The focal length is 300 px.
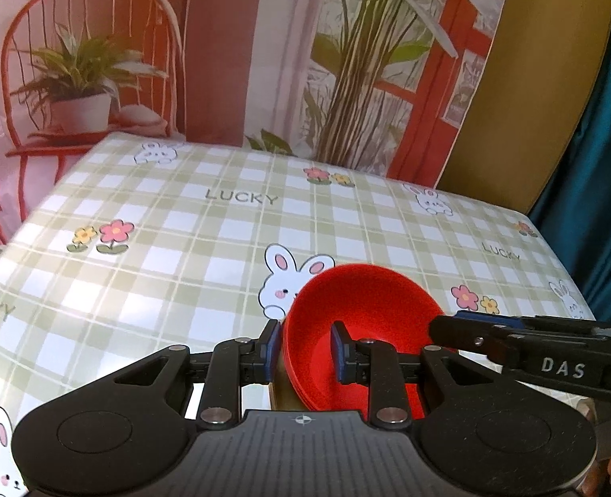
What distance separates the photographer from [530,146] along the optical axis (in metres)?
0.491

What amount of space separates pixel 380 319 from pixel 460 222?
1.099 feet

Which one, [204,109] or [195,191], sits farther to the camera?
[204,109]

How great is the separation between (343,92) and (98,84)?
0.440 m

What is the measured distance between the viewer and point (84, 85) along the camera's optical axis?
36.7cm

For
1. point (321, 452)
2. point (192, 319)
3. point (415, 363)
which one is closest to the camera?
point (321, 452)

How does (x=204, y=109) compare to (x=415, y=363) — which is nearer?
(x=415, y=363)

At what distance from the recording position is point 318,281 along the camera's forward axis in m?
0.184

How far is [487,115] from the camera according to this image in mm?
469

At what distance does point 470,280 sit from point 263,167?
337 mm

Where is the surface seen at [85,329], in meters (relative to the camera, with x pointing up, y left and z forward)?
(-0.068, 0.188, 0.197)

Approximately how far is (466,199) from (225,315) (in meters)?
0.518

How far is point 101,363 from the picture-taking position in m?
0.183

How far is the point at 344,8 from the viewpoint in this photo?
0.339 meters

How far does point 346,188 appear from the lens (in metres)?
0.447

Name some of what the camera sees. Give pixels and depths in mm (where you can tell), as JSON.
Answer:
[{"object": "gold plate", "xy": [283, 394]}, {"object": "teal curtain", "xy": [601, 146]}, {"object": "checked tablecloth", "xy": [190, 242], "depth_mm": 299}]

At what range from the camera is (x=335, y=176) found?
18.36 inches

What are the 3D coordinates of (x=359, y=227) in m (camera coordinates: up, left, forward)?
(0.026, -0.069, 0.378)
